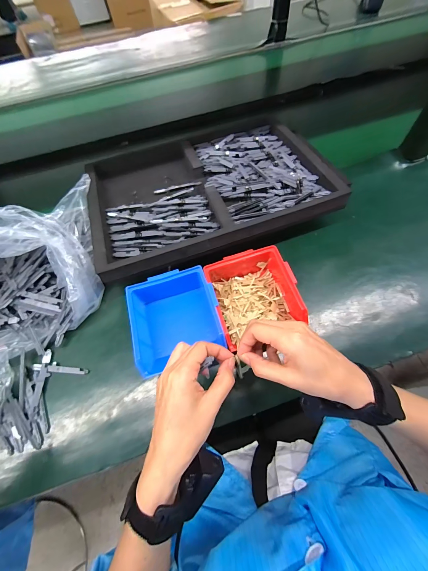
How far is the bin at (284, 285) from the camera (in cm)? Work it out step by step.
Endpoints: (204, 266), (235, 351)
Actual size ≈ 14.2 cm
Apparent size = sqrt((235 - 204)^2 + (351 - 266)^2) = 90 px
Focal length ≈ 240 px
Distance = focal length * actual size / apparent size = 240 * 14.2 / 90 = 37.9 cm
